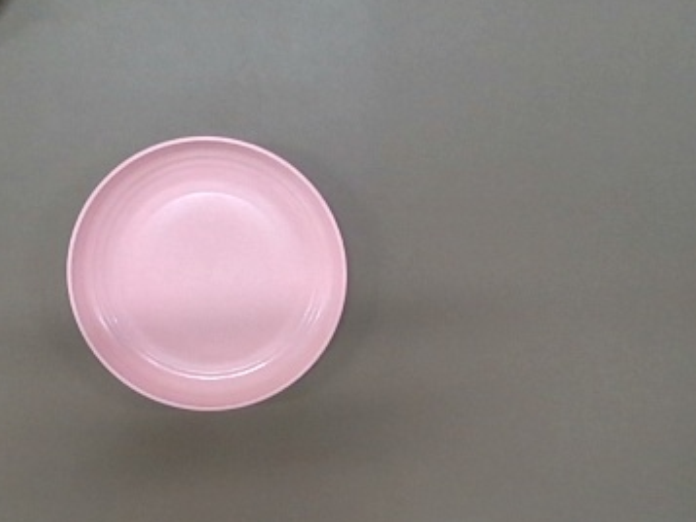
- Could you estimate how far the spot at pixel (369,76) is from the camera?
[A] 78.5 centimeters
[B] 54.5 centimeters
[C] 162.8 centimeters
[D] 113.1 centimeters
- B
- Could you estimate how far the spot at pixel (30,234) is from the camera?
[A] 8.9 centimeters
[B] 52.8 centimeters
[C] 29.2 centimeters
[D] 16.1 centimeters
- B
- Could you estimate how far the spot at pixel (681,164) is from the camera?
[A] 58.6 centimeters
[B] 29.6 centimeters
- A
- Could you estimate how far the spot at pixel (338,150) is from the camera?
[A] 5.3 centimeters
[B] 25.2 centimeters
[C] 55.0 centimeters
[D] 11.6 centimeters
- C
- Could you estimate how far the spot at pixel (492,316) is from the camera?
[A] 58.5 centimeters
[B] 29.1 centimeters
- A
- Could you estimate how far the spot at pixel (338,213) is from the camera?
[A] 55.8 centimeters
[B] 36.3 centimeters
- A
